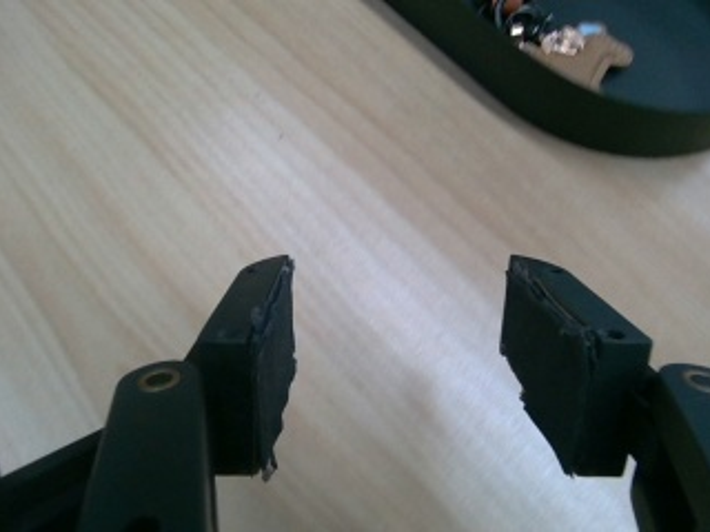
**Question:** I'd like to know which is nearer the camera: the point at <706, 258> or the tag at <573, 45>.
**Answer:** The point at <706, 258>

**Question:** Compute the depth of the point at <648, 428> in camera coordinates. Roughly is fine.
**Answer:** 7 centimetres

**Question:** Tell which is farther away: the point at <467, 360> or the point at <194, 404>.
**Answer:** The point at <467, 360>

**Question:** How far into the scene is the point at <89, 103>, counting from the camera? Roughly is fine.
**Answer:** 20 centimetres

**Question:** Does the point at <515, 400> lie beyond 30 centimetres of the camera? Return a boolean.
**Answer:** False

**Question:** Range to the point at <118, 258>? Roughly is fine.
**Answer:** 18 centimetres

